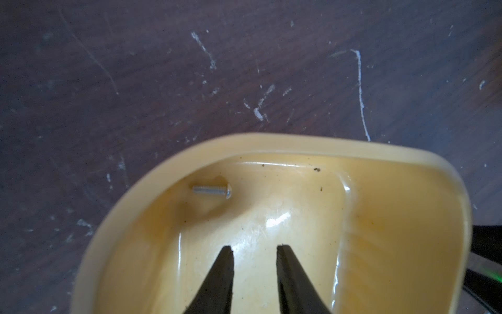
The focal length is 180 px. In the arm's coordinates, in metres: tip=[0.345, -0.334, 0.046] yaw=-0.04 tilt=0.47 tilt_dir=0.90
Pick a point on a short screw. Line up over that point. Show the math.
Short screw: at (199, 189)
Going straight down, the gripper lands at: (241, 230)
Offset right in the picture ~ -0.027 m
Offset up in the picture ~ 0.029 m
Picture right, in the arm's axes = (cos(yaw), sin(yaw)) = (cos(-0.04), sin(-0.04)) = (0.999, -0.040)
Picture up, in the arm's axes = (-sin(yaw), cos(yaw)) = (0.040, 0.999)
Move = offset right * picture right + offset up * picture up = -0.027 * (0.999, -0.040) + 0.029 * (0.040, 0.999) = (-0.026, 0.030) m
New position = tip + move = (0.345, -0.334) + (-0.026, 0.030) = (0.319, -0.304) m
Length of the move = sqrt((-0.026)**2 + 0.030**2) = 0.040 m
Already lined up (within 0.02 m)? 0.040 >= 0.02, so no
